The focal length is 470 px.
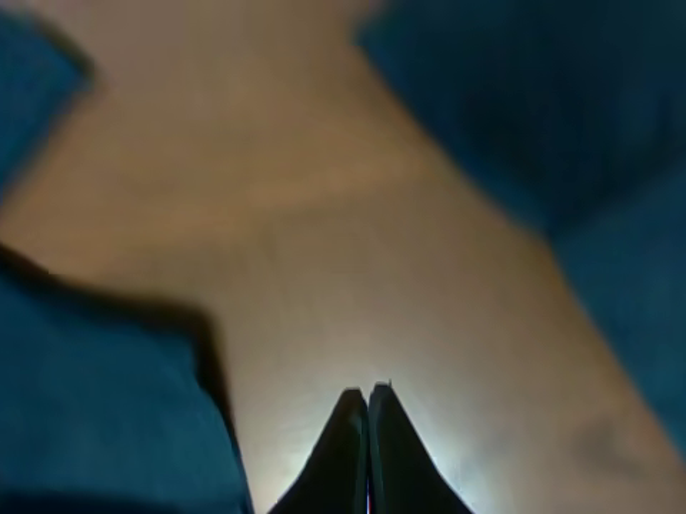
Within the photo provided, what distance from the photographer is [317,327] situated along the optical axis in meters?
0.319

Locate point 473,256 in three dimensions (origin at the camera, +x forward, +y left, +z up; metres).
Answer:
(0.303, -0.087, 0.000)

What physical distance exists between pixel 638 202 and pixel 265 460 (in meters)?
0.286

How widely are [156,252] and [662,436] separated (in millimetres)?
358

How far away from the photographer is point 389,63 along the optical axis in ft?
1.055

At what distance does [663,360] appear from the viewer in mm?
249

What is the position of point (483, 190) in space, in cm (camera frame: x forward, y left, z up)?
(30.5, -9.4, 4.4)

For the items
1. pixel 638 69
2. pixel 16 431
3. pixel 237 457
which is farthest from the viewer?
pixel 16 431

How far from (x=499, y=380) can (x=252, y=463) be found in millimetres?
176

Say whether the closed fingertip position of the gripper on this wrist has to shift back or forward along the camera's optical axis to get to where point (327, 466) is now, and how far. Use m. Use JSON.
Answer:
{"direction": "back", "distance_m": 0.032}

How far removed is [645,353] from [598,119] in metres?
0.141

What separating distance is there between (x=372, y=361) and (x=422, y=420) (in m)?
0.050

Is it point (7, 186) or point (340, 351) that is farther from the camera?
point (7, 186)

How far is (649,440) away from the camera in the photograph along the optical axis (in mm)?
274

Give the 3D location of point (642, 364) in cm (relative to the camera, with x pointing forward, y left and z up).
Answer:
(25.4, -17.1, -6.1)

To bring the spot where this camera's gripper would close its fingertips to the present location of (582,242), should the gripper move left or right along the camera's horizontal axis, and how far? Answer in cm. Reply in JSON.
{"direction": "right", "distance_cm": 13.6}

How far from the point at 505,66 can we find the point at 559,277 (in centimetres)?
14.2

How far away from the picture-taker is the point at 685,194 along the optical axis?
24.6 cm

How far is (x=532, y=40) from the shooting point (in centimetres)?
29.3

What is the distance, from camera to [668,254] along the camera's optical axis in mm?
245

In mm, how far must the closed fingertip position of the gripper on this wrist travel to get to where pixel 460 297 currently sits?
221

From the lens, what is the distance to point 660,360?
0.249 meters

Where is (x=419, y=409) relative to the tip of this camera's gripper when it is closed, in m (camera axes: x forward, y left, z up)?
(0.207, -0.046, -0.065)

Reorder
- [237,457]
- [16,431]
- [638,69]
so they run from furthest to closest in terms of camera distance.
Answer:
[16,431] → [237,457] → [638,69]

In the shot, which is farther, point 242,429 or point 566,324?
point 242,429

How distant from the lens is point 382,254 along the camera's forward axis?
12.40 inches
